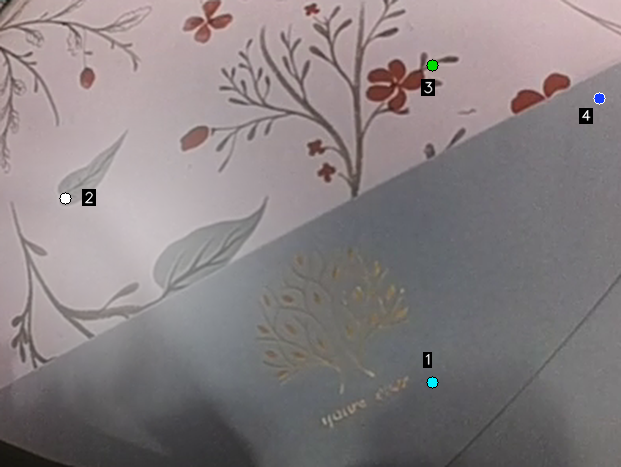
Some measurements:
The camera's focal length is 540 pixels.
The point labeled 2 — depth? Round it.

0.14 m

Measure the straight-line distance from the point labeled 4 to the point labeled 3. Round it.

0.04 m

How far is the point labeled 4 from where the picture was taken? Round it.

0.10 m

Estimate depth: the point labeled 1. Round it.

0.10 m

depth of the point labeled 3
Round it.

0.11 m

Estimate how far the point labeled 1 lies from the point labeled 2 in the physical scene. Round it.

0.11 m

